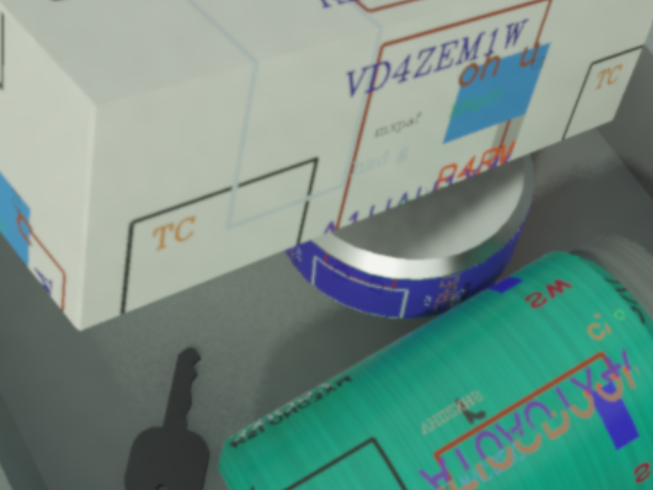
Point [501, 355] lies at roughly 350 millimetres from the camera.
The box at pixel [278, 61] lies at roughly 278 millimetres from the camera.
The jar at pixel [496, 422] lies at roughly 341 millimetres from the camera.
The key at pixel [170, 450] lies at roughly 426 millimetres from the camera.
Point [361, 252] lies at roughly 371 millimetres from the camera.
